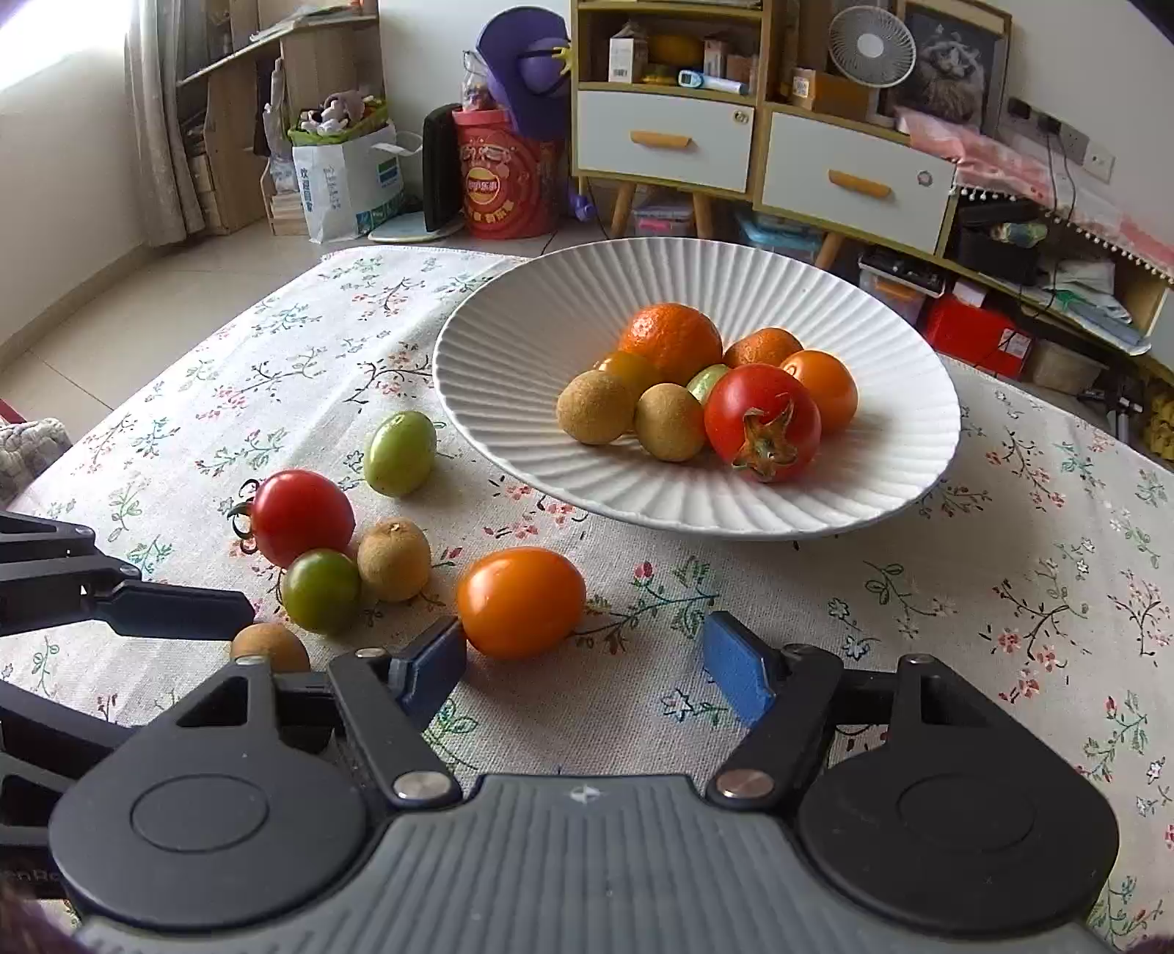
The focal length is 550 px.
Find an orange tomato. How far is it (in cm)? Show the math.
Pixel: (519, 602)
Opposite edges: (511, 549), (532, 656)
Size in pixels = √((532 - 511)² + (656 - 549)²) = 109 px
Physical size ≈ 3.1 cm
Distance from the camera = focal length · physical size / size in pixels = 550 · 3.1 / 109 = 15.6 cm
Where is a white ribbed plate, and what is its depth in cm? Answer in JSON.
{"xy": [896, 470], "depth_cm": 15.7}
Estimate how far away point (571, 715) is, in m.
0.144
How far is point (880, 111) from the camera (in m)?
0.776
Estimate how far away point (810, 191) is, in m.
0.843
